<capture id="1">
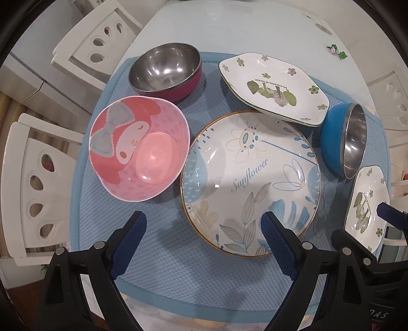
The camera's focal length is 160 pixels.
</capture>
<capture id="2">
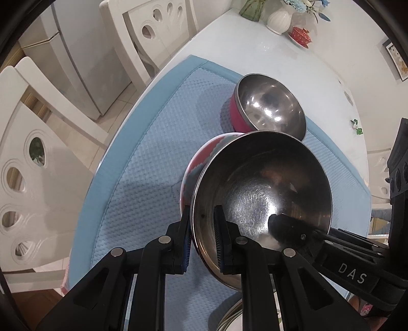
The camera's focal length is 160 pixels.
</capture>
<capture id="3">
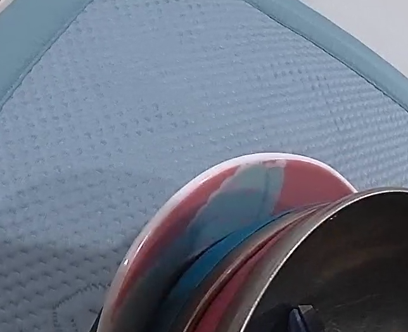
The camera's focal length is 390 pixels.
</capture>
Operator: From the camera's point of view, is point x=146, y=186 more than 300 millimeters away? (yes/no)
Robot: no
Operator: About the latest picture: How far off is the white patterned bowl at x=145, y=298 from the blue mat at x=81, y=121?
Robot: 96 millimeters
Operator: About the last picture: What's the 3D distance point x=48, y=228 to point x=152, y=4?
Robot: 132 millimeters
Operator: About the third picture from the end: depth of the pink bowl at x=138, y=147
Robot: 235 millimeters
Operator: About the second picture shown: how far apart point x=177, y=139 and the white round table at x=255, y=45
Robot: 366 millimeters
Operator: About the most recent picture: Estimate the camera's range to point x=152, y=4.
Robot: 203 millimeters
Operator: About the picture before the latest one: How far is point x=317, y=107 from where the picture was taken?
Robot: 302 millimeters
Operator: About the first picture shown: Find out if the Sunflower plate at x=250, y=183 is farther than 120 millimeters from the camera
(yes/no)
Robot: yes
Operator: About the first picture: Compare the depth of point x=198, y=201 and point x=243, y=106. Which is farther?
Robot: point x=243, y=106
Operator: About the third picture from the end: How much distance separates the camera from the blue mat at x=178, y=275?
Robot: 198 millimeters
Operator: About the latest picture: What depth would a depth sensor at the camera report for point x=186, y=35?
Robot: 203 millimeters
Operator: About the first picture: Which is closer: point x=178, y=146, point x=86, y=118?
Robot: point x=178, y=146
